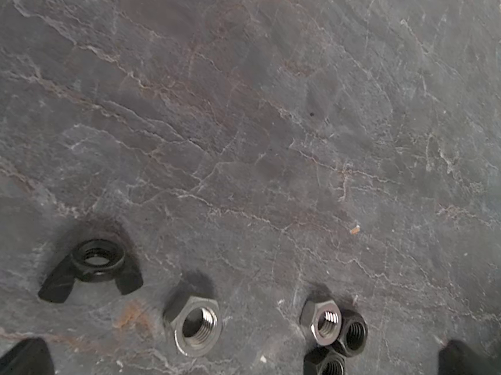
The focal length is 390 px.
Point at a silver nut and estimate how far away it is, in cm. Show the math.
Location: (194, 321)
Edges: (184, 294), (208, 352)
Apparent size = sqrt((208 - 184)^2 + (352 - 294)^2) = 63 px
Physical size ≈ 2.7 cm
Depth = focal length * physical size / apparent size = 390 * 2.7 / 63 = 16.7 cm
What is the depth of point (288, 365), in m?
0.209
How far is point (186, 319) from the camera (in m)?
0.181
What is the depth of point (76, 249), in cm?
15.3
